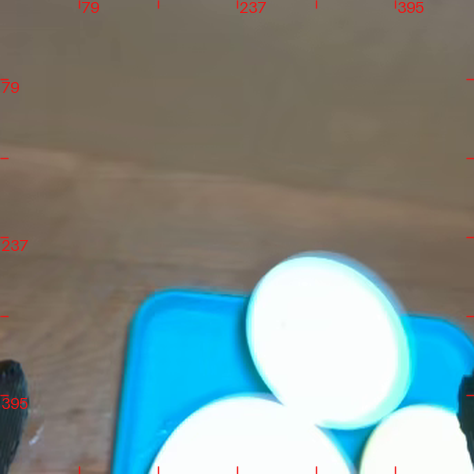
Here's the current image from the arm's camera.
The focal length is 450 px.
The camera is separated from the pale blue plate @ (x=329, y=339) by 19.6 inches.
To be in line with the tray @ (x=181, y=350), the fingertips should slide 2.5 inches to the left.
